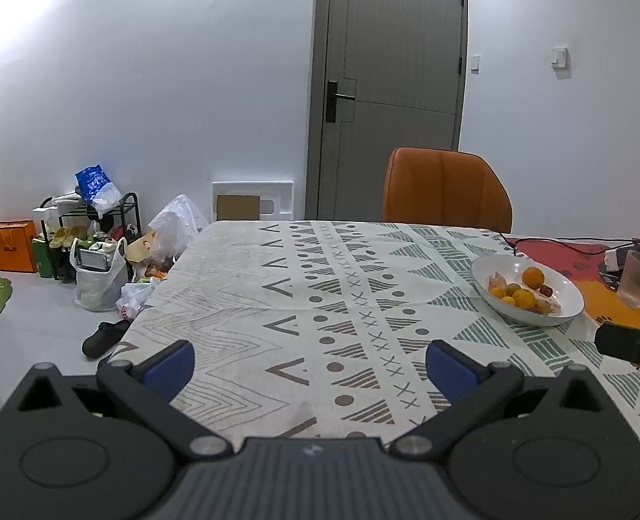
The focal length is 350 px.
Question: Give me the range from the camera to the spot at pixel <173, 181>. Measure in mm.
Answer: approximately 1858 mm

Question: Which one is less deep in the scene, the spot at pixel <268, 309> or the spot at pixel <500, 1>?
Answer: the spot at pixel <268, 309>

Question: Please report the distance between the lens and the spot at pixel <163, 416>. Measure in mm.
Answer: approximately 65 mm

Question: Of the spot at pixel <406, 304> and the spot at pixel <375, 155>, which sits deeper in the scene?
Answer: the spot at pixel <375, 155>

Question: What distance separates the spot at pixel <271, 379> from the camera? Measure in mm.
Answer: approximately 343 mm

